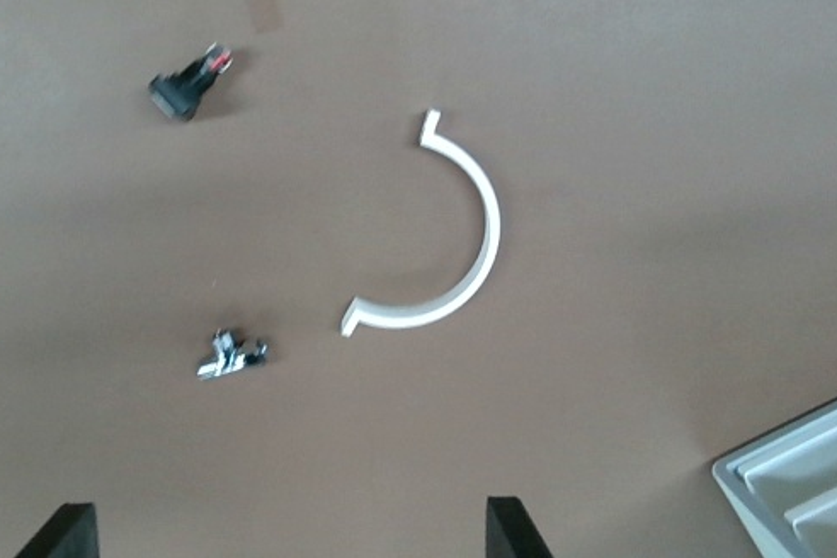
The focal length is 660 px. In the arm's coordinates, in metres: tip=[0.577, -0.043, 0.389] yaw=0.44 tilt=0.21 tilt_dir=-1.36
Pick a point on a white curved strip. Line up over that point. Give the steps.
White curved strip: at (368, 313)
Spot straight below the gripper: (346, 202)
Offset right in the image: about 0.017 m
Offset up in the image: about -0.092 m
Image right, in the arm's axes = (cos(yaw), sin(yaw)) = (cos(0.44), sin(0.44)) = (0.905, 0.426)
Image up, in the arm's axes = (-sin(yaw), cos(yaw)) = (-0.426, 0.905)
Move = offset right * image right + offset up * image up = 0.017 * (0.905, 0.426) + (-0.092) * (-0.426, 0.905) = (0.055, -0.076) m
Target = tip + move = (0.577, -0.043) + (0.055, -0.076) = (0.632, -0.119) m
Length of the move = sqrt(0.055^2 + (-0.076)^2) = 0.094 m
Lined up before the move (within 0.02 m)? 0.094 >= 0.02, so no
